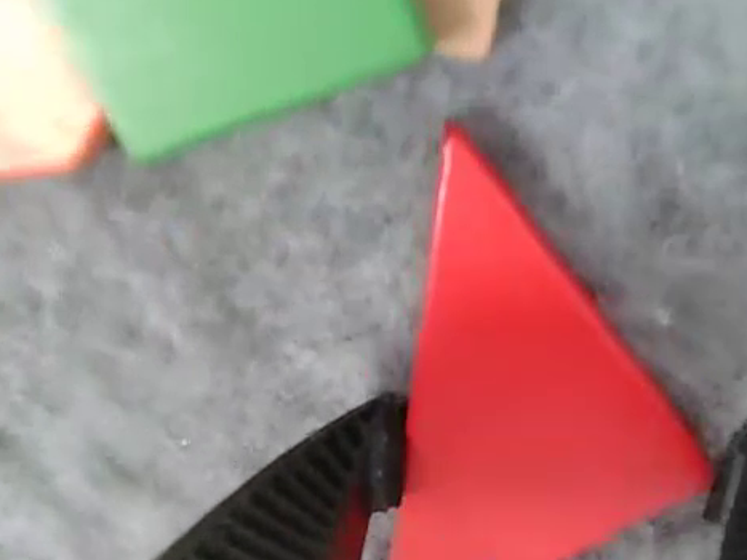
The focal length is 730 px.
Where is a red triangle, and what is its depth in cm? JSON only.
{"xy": [549, 444], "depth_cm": 11.1}
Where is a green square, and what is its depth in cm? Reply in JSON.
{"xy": [208, 28], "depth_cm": 7.6}
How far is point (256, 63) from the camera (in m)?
0.077
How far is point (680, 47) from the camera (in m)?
0.089
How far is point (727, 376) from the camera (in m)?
0.109
